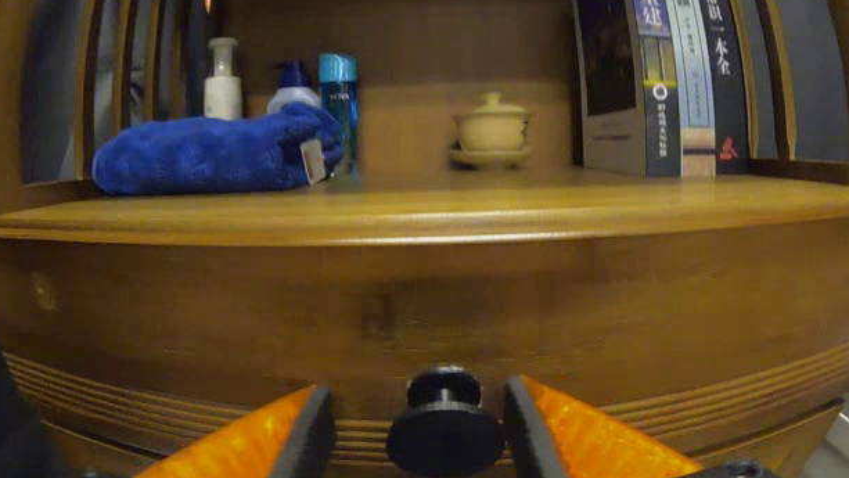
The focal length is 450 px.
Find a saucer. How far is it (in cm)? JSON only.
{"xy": [482, 158], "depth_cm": 43.9}
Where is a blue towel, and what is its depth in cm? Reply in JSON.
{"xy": [187, 154], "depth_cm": 29.6}
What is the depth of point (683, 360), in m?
0.162
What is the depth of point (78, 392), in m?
0.178
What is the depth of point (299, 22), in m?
0.526
